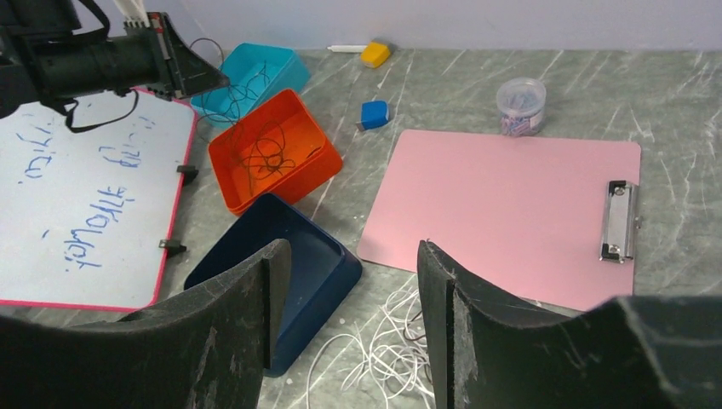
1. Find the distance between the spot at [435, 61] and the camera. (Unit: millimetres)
I'd say 632 millimetres.
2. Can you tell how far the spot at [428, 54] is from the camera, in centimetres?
64.6 centimetres or so.
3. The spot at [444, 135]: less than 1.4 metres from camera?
yes
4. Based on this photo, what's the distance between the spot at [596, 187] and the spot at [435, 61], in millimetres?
Just about 338 millimetres.
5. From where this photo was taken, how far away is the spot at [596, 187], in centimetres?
Looks like 43.1 centimetres.
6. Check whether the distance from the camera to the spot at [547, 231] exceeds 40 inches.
no
